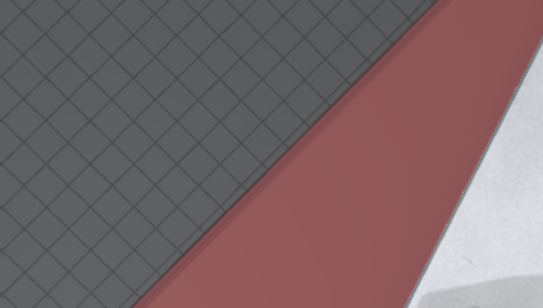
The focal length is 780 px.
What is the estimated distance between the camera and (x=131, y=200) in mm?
833

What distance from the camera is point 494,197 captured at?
167 mm

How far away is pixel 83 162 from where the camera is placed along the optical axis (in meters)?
0.831

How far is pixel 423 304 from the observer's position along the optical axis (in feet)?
0.540

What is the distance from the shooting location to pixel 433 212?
0.553 ft
